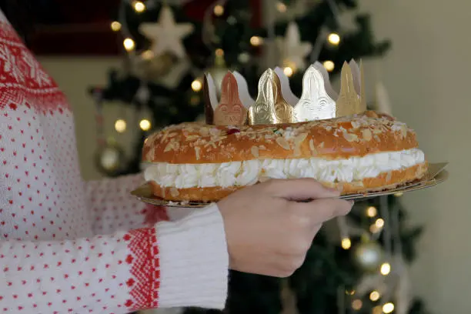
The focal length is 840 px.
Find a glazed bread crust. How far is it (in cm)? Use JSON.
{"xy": [345, 188], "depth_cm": 82.4}
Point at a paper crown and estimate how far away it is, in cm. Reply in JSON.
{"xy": [284, 98], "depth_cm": 85.9}
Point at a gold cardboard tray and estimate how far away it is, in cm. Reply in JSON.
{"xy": [424, 183], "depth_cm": 84.8}
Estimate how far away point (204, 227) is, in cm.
72.6
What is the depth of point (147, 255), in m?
0.724
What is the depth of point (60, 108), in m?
0.917
